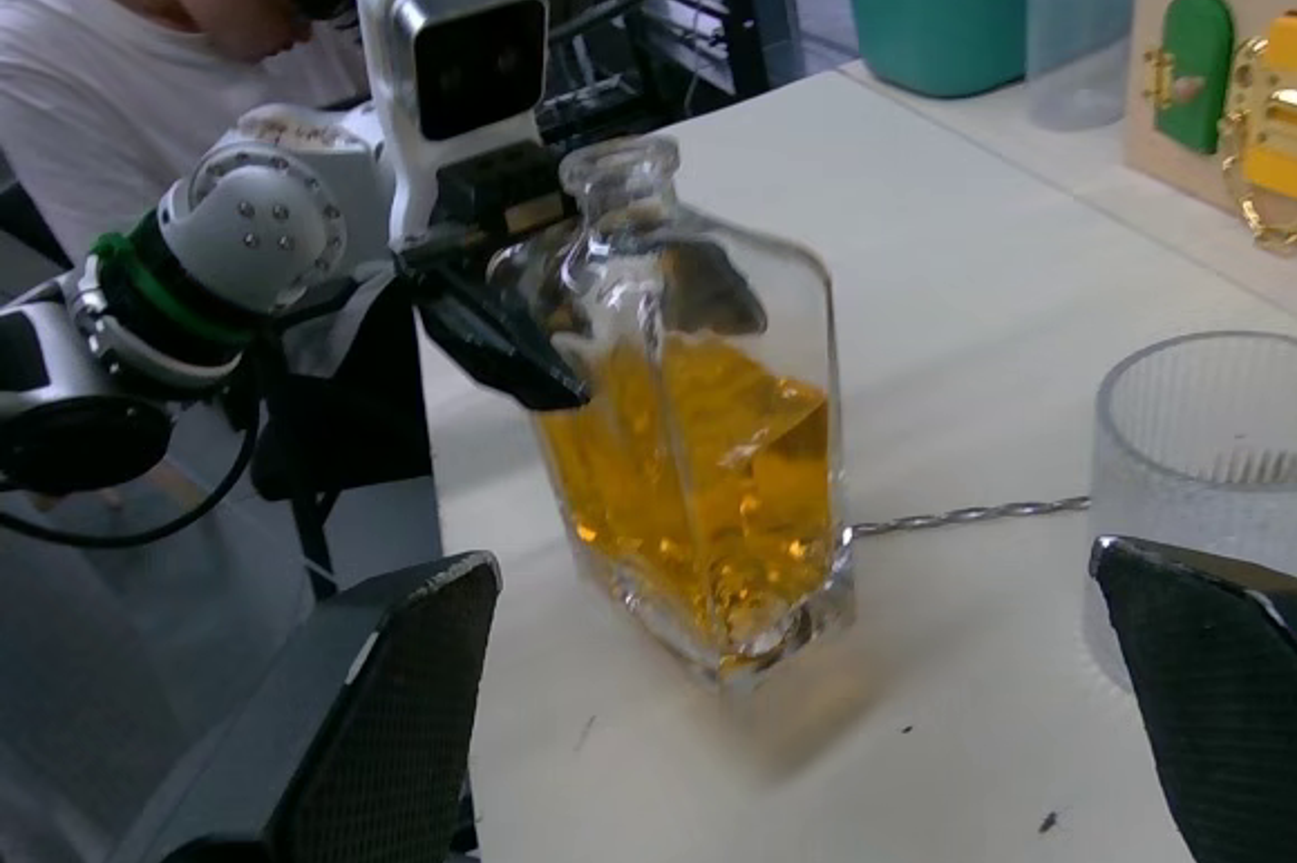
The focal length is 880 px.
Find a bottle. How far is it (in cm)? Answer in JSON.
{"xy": [694, 472], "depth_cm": 23.1}
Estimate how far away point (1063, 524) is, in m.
0.33
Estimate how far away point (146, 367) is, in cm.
33.7
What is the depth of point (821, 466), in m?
0.25
